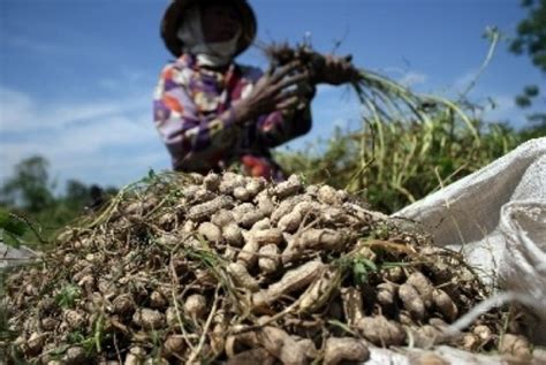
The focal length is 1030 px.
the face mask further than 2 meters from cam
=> yes
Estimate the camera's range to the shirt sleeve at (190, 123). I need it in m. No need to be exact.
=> 3.4 meters
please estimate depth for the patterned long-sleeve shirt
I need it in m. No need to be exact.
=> 3.4 meters
